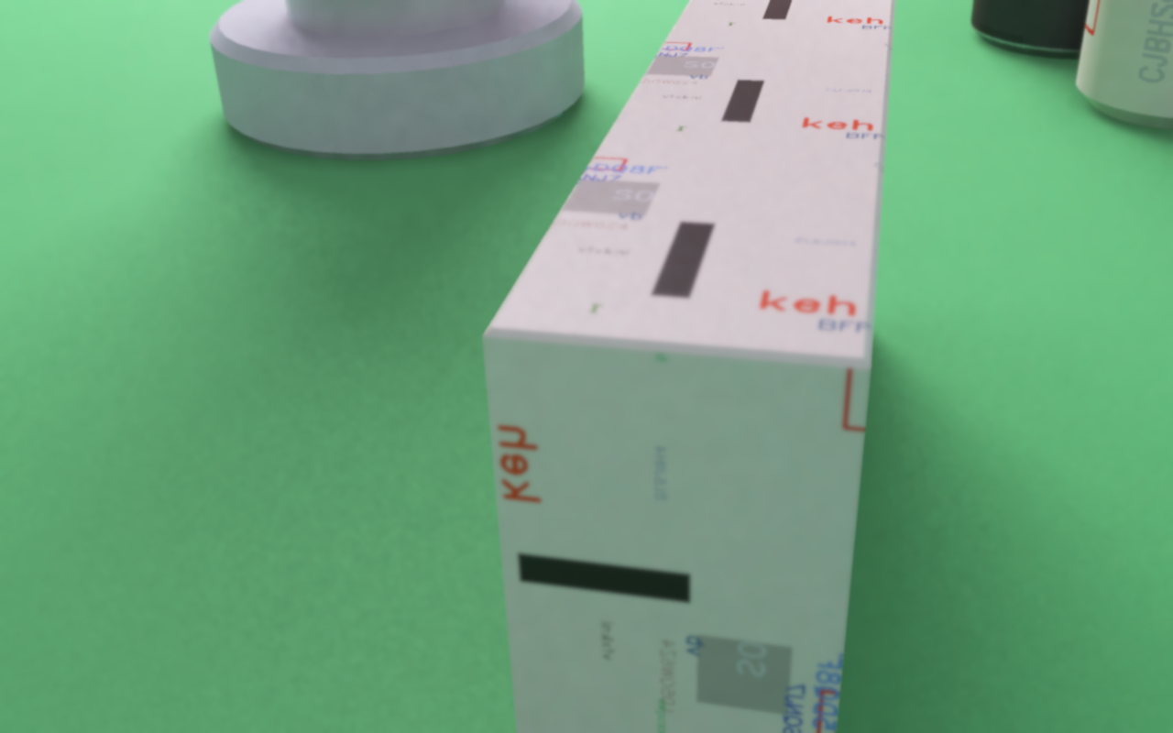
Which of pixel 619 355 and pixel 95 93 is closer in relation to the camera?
pixel 619 355

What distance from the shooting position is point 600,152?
0.569ft

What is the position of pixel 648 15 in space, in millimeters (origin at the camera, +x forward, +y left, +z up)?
(568, -28, 161)

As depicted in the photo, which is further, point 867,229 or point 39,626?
point 39,626

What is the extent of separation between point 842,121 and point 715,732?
0.09m

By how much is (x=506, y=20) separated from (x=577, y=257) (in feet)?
1.02

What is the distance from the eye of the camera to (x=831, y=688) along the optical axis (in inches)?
5.65

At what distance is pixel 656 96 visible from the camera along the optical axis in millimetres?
194

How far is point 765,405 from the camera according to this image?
0.415 ft

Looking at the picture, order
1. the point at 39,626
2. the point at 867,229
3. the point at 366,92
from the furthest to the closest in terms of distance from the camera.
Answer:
the point at 366,92, the point at 39,626, the point at 867,229

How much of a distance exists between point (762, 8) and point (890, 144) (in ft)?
0.62

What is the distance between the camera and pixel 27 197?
0.40m

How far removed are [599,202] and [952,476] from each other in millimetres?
126

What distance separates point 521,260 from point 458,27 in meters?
0.12

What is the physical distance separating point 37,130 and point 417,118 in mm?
155

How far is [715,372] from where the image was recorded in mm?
126

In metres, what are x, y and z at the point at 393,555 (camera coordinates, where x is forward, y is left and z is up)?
(0.235, 0.037, -0.036)

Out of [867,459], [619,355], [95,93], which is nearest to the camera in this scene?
[619,355]

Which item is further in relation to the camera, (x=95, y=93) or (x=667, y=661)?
(x=95, y=93)

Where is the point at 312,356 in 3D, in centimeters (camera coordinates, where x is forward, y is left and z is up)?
(30.3, 6.7, 0.2)

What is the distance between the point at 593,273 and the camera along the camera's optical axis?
140 millimetres

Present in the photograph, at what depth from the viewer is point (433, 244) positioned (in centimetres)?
35.8

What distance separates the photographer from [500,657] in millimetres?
211
